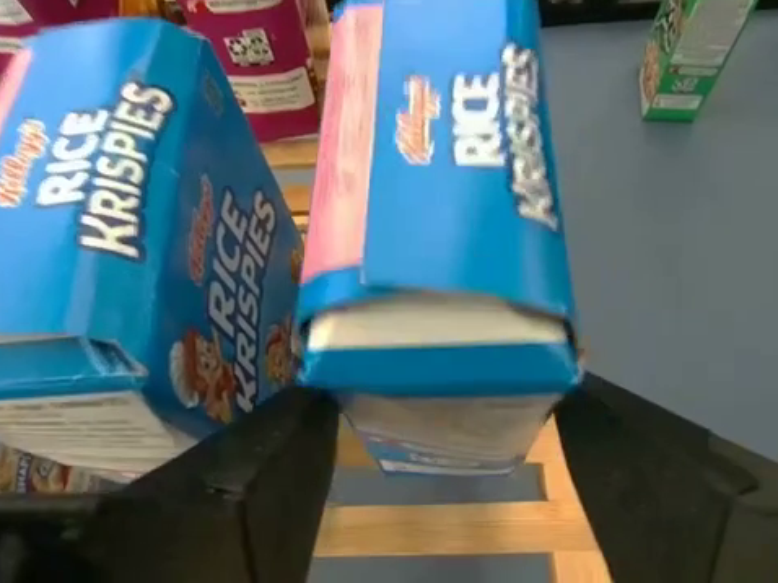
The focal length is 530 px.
Would a gripper starting at the left edge of the image have less or more risk of hitting the blue cereal box @ (87, 337) than one at the right edge?
more
If a hand at the photo's centre reaches for the pink Raisin Bran box @ (253, 26), does it go left or right?
left
